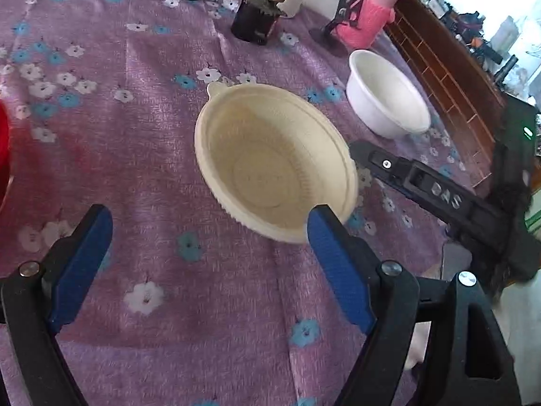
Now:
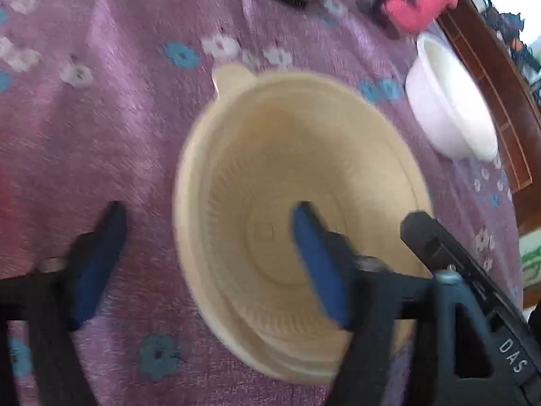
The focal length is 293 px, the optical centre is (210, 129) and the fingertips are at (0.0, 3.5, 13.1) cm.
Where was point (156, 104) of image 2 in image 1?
[174, 109]
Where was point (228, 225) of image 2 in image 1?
[222, 169]
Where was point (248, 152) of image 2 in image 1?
[230, 131]
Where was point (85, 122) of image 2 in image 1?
[133, 121]
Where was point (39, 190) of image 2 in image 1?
[111, 158]
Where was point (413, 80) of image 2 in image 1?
[350, 85]
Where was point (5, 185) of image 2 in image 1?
[89, 157]
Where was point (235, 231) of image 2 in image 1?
[227, 175]
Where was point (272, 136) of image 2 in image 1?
[242, 120]
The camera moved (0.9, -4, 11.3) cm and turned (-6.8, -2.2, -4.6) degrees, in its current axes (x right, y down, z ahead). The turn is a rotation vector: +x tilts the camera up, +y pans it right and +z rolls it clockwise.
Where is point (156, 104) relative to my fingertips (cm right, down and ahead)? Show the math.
In image 1: (174, 109)
Lens distortion: small
Corrected for the turn = (174, 109) rotated by (6.8, 2.2, 4.6) degrees = (188, 71)
Parallax in y = 71 − 104 = -33 px
Pixels from centre = 71 − 129 = -58 px
Depth = (focal length × move down − pixels from centre × move ahead) / parallax = (293 × (-4) − (-58) × 11.3) / (-33) = (-1172 − (-655.4)) / (-33) = -516.6 / (-33) = 15.7 cm
Right of the camera = (x − centre x) × depth / focal length = (156 − 210) × 15.7 / 293 = -2.9 cm
Down from the camera = (y − centre y) × depth / focal length = (104 − 129) × 15.7 / 293 = -1.3 cm
Offset = (right, down, depth) − fingertips = (-2.9, -1.3, 15.7) − (0.0, 3.5, 13.1) = (-2.9, -4.8, 2.6) cm
Is that point where the fingertips would close? no
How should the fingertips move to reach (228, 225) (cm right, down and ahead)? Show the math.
In image 1: (222, 169)
Lens distortion: small
Corrected for the turn = (222, 169) rotated by (6.8, 2.2, 4.6) degrees = (231, 135)
Parallax in y = 135 − 225 = -90 px
Pixels from centre = 135 − 129 = 6 px
Depth = (focal length × move down − pixels from centre × move ahead) / parallax = (293 × (-4) − 6 × 11.3) / (-90) = (-1172 − 67.8) / (-90) = -1239.8 / (-90) = 13.8 cm
Right of the camera ≈ 0.9 cm
Down from the camera ≈ 4.7 cm
Offset = (right, down, depth) − fingertips = (0.9, 4.7, 13.8) − (0.0, 3.5, 13.1) = (0.9, 1.2, 0.7) cm
Is that point where the fingertips would close? maybe
